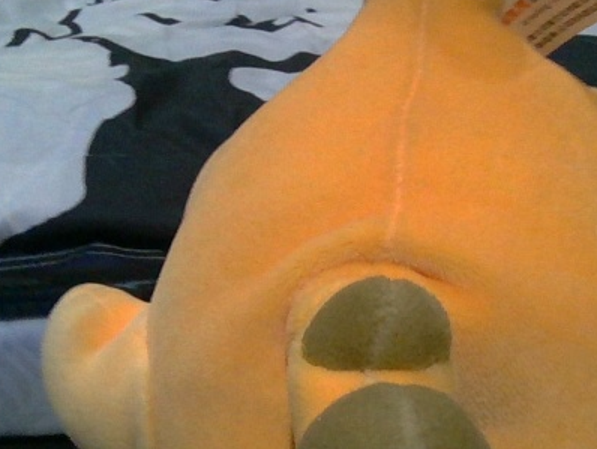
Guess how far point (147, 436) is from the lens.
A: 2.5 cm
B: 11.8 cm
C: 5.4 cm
B: 11.8 cm
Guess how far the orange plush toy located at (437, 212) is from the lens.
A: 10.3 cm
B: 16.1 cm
A: 10.3 cm
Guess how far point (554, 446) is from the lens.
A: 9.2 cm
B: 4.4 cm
A: 9.2 cm
